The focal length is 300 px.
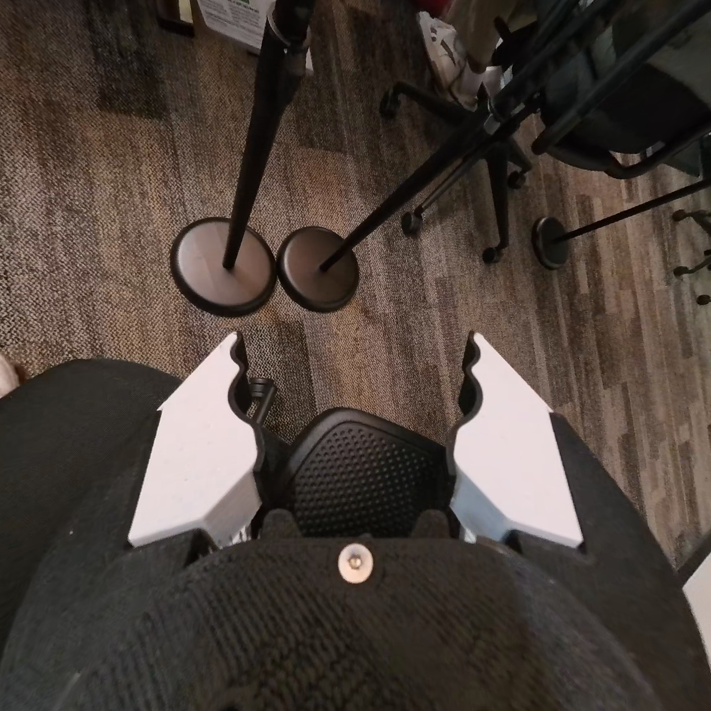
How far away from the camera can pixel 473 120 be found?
0.354 meters

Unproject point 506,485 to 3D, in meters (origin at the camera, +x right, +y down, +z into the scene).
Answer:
(0.033, 0.029, 0.066)

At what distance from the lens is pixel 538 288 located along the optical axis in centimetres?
132.6

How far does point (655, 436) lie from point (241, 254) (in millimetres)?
2368

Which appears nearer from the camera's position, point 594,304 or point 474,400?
point 474,400

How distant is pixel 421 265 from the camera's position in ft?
3.412

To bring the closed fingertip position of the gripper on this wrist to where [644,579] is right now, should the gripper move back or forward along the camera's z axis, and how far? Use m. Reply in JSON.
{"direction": "back", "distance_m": 0.101}

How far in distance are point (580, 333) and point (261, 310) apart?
1490 millimetres

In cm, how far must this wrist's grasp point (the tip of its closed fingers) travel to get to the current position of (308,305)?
70.3

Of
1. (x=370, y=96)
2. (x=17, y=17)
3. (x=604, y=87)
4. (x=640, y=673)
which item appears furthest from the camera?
(x=370, y=96)

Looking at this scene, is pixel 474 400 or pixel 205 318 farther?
pixel 205 318

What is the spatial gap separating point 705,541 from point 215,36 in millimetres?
3512

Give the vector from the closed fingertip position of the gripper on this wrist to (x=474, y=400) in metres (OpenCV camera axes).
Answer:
(0.038, 0.029, -0.057)

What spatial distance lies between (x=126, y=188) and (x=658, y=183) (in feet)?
9.503

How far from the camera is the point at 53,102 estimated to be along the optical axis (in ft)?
2.042

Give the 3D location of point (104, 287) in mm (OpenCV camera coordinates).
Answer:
(-542, -146, 643)

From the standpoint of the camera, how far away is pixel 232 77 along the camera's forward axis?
31.10 inches

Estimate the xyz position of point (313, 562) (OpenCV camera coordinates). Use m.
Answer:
(-0.007, 0.034, 0.050)

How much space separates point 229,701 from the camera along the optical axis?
0.037 m

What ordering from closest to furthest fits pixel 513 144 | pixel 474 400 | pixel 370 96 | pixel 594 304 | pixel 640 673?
pixel 640 673
pixel 474 400
pixel 370 96
pixel 513 144
pixel 594 304

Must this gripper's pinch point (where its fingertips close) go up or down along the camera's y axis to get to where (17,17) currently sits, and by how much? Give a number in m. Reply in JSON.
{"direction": "up", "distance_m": 0.669}

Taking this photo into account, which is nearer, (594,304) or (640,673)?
(640,673)

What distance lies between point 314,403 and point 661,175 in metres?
2.754

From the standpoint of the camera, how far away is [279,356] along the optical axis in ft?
2.641

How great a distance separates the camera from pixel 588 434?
143.1cm

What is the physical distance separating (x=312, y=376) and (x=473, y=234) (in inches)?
33.56

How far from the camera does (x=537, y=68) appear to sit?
0.299m
